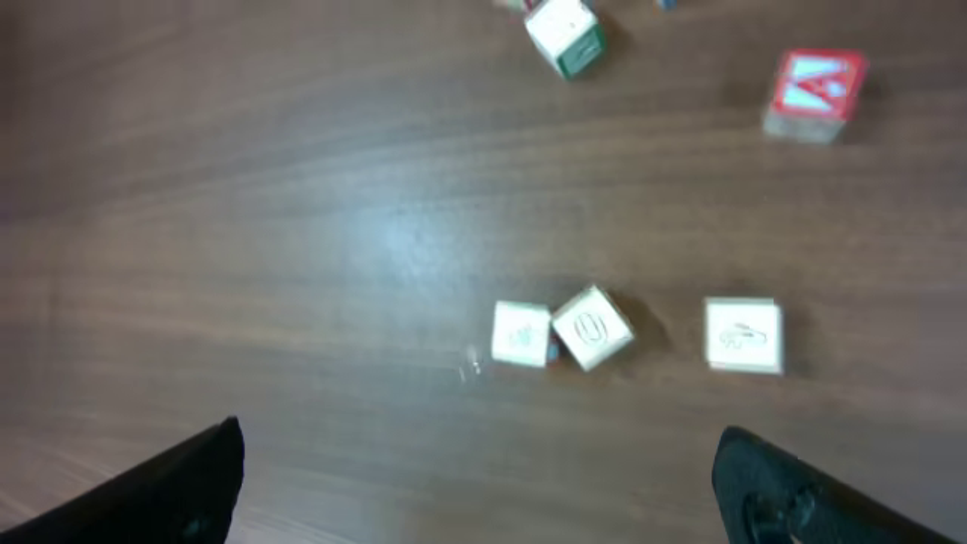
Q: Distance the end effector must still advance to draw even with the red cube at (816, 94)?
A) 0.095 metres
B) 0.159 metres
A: B
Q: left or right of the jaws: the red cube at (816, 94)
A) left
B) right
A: B
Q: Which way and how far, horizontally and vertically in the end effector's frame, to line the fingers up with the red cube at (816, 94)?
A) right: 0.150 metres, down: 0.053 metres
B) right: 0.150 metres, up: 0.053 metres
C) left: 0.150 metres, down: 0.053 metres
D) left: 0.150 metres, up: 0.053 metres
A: B
